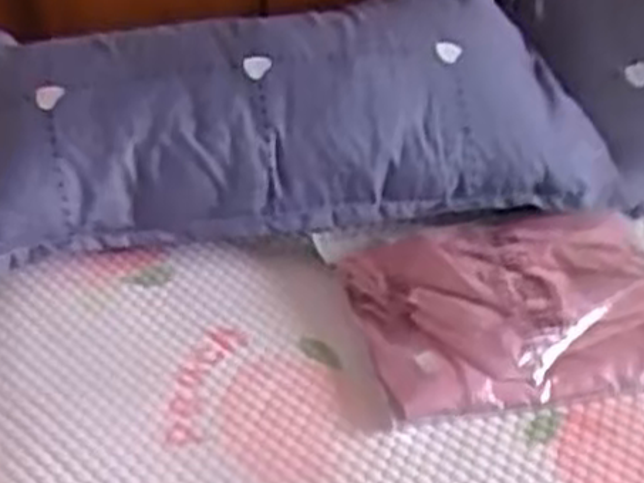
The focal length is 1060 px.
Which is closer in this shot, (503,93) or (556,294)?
(556,294)

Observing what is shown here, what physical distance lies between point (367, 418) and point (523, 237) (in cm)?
24.9

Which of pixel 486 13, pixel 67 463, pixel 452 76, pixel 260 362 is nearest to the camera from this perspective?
pixel 67 463

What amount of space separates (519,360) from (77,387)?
0.406 m

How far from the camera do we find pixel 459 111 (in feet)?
3.673

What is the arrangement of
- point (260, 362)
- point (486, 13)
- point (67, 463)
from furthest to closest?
point (486, 13) → point (260, 362) → point (67, 463)

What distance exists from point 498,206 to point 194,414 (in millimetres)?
393

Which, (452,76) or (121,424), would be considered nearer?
(121,424)

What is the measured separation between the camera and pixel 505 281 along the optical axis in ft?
3.361

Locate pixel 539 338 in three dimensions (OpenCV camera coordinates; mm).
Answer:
(198, 90, 998)

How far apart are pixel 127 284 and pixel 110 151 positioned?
14.7 centimetres

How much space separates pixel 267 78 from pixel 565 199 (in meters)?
0.341

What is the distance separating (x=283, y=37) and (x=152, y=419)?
15.82 inches

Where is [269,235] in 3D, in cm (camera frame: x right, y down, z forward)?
(-5.4, -0.7, 109.2)

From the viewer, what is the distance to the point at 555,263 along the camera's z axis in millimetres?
1060

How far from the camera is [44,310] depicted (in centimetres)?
103.3

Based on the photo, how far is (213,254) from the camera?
1.095 m

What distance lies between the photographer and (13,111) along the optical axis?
41.67 inches

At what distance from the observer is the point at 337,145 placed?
107.0 centimetres

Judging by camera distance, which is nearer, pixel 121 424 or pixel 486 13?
pixel 121 424

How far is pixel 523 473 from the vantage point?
3.034ft

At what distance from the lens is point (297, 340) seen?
103.5 cm

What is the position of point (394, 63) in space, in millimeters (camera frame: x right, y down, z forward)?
(71, -178, 1084)
